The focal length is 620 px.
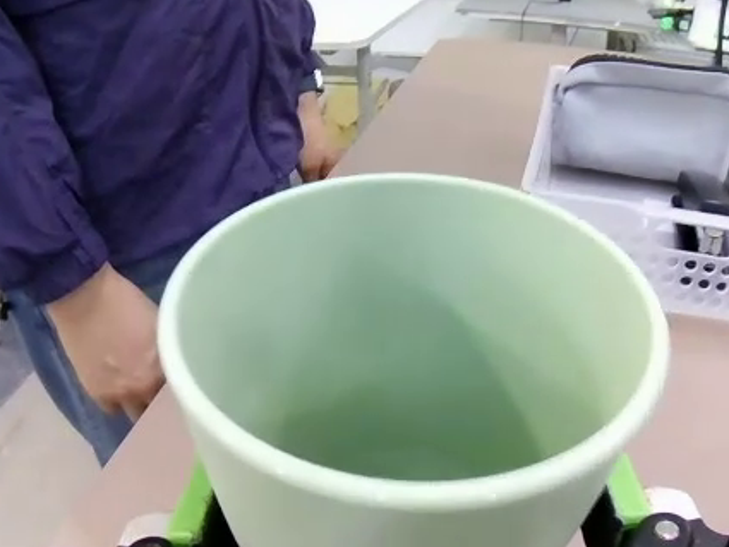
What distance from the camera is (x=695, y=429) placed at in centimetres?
28.1

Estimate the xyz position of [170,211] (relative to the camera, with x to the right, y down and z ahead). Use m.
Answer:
(-0.157, -0.050, 0.486)

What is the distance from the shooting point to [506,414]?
0.133 metres

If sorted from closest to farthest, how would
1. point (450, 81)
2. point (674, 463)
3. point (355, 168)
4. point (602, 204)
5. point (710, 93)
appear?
1. point (674, 463)
2. point (602, 204)
3. point (710, 93)
4. point (355, 168)
5. point (450, 81)

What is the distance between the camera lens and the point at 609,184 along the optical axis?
508 millimetres

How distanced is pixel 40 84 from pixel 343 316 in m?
0.347

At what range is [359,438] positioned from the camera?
0.483 ft

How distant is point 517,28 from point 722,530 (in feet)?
5.704

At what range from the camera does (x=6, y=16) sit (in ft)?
1.148

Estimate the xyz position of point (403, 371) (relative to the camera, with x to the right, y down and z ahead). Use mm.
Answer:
(9, 22, 139)

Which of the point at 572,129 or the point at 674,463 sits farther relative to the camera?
the point at 572,129

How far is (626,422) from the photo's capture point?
74 millimetres

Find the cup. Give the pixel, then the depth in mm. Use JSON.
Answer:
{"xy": [410, 350], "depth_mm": 136}

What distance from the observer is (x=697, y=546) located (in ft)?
0.299

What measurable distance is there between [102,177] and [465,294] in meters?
0.392

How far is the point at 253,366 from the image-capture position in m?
0.120

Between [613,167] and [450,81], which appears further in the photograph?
[450,81]
